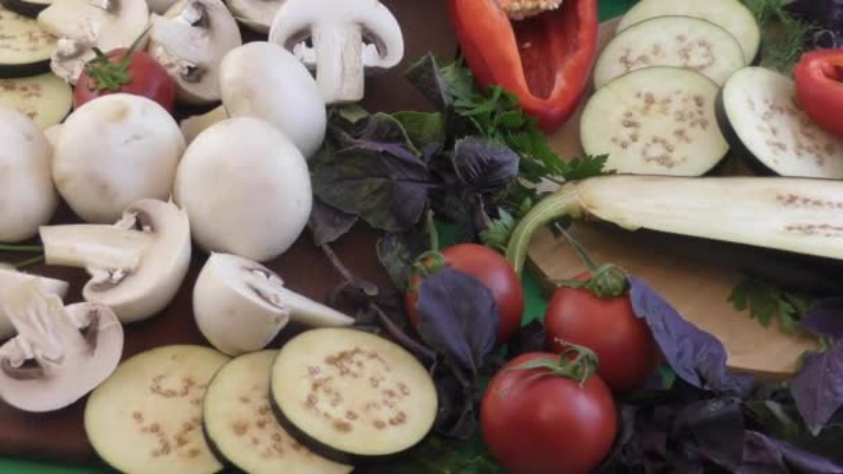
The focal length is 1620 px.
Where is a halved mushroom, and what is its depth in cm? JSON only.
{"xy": [250, 305], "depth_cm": 66.8}
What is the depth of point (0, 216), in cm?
70.3
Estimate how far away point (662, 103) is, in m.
0.800
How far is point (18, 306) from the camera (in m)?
0.672
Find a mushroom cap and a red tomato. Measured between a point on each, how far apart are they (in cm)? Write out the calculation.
Mushroom cap: pixel (244, 189), depth ≈ 69.2 cm
Red tomato: pixel (603, 334), depth ≈ 65.8 cm
Gap across the image ≈ 16.1 cm
Depth gap = 69.2 − 65.8 = 3.4 cm
Total distance = √(gap across the image² + depth gap²) = √(16.1² + 3.4²) = 16.5 cm
